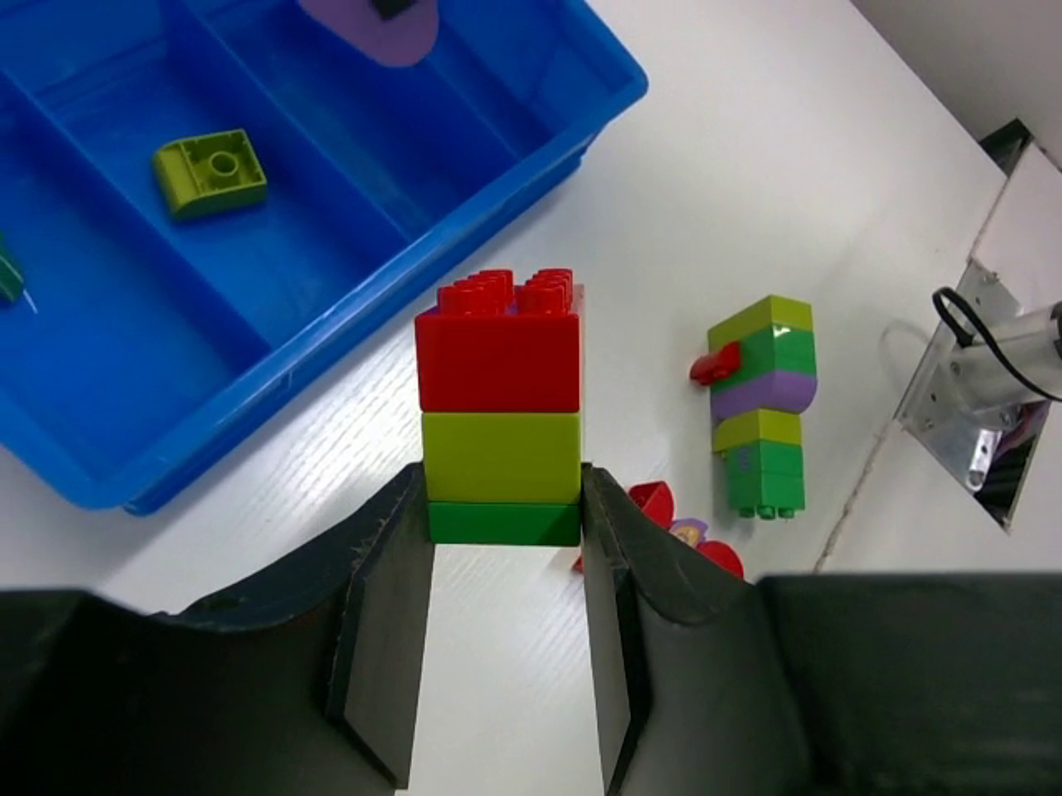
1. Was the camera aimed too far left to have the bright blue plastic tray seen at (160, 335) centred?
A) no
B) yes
A)
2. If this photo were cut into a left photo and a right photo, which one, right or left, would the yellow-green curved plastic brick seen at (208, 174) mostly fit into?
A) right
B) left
B)
